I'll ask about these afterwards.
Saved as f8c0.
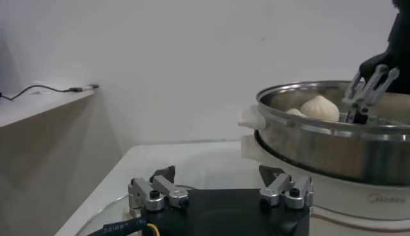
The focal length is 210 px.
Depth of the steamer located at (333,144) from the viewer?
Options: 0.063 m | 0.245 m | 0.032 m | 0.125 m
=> 0.245 m
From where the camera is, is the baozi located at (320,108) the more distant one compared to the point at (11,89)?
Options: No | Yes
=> No
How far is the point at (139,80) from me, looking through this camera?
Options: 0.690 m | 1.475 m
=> 0.690 m
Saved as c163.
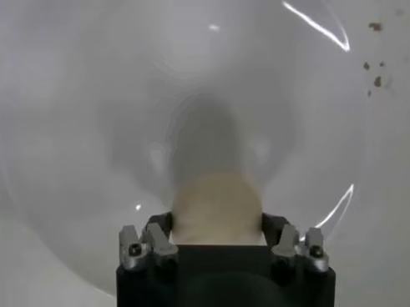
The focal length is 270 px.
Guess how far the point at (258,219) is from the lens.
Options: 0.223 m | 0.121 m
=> 0.223 m
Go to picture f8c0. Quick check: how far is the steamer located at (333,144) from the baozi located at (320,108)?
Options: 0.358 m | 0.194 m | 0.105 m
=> 0.194 m
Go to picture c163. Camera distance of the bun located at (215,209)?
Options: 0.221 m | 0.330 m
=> 0.221 m
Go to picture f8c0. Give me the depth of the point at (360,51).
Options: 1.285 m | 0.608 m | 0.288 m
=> 0.608 m
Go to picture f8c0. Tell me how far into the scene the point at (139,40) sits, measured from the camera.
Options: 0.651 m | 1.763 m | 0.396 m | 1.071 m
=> 0.651 m
